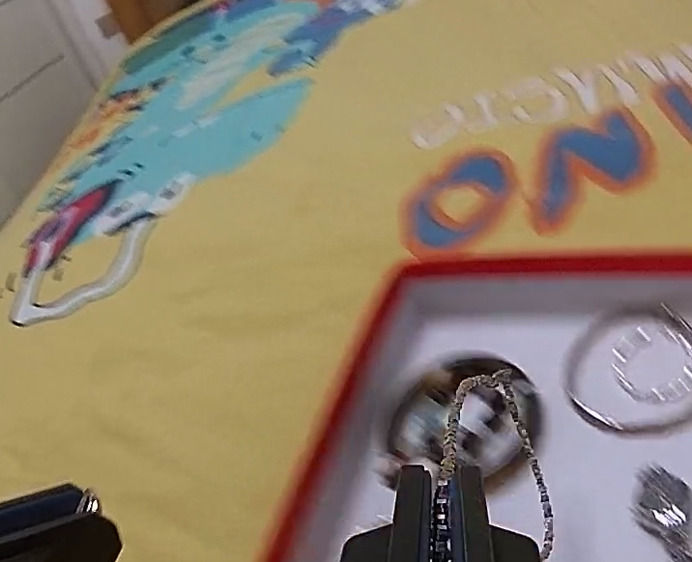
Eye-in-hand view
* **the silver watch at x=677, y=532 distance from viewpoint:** 7.1 in
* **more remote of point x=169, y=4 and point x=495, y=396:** Point x=169, y=4
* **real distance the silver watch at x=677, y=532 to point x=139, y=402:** 13.2 in
